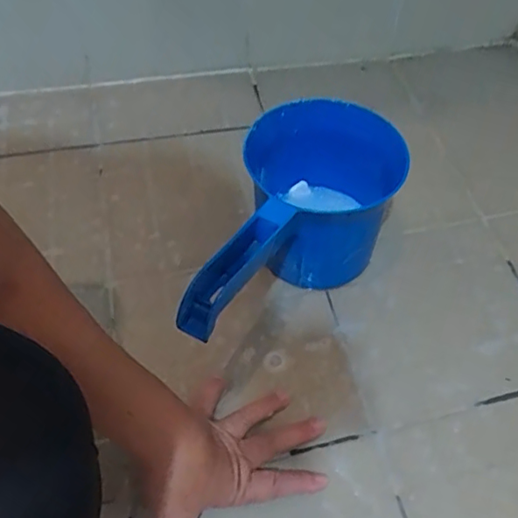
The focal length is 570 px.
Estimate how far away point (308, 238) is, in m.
0.42
